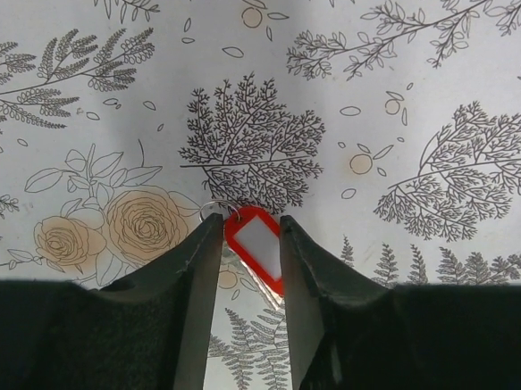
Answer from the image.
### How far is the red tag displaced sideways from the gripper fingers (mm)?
Measured left/right from the fingertips, the red tag sits 2 mm to the right.

